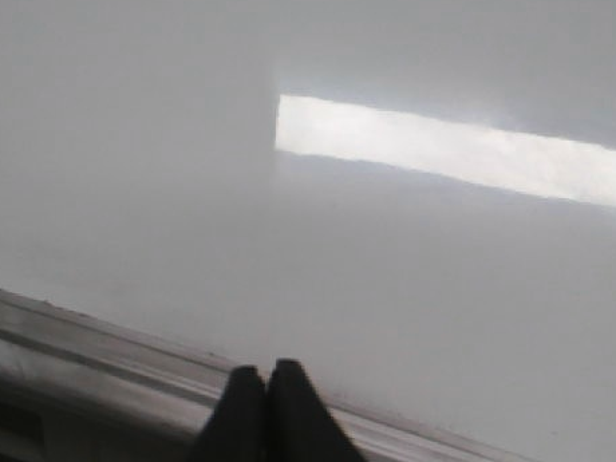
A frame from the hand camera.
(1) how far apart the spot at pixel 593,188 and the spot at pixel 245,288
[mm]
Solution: roughly 98 mm
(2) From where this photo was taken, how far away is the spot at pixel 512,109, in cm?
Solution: 18.8 cm from the camera.
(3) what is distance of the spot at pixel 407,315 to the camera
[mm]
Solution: The depth is 173 mm.
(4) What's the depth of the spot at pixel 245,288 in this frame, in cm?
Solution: About 17.4 cm.
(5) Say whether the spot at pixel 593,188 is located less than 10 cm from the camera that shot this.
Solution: no
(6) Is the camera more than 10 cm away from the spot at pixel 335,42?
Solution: yes
